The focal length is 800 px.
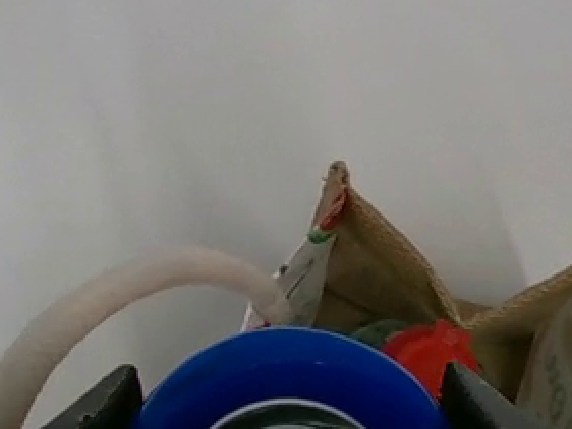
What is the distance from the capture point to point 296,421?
10.5 cm

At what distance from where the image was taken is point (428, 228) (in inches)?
16.70

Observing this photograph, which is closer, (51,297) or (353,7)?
(51,297)

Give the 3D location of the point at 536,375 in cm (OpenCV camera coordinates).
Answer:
(10.7, 6.9, 33.3)

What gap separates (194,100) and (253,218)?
77 millimetres

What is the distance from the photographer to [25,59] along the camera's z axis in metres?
0.464

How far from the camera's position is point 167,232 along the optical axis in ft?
1.401

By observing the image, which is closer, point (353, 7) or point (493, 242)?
point (493, 242)

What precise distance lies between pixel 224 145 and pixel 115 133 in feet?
0.202

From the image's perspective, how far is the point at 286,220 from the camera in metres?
0.428

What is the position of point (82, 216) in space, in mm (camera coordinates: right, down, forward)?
(-109, 2, 432)

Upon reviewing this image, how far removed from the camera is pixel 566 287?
27.6cm

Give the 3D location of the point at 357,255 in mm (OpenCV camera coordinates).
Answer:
(27, 16, 296)

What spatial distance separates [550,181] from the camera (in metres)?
0.431

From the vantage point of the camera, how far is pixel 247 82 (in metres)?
0.456

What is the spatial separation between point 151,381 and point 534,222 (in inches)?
8.59

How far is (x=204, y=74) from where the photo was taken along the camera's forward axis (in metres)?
0.458

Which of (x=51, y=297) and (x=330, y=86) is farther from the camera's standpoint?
(x=330, y=86)

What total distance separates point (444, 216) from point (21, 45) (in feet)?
0.849

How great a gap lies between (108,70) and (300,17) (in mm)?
113

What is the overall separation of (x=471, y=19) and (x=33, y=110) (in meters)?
0.253
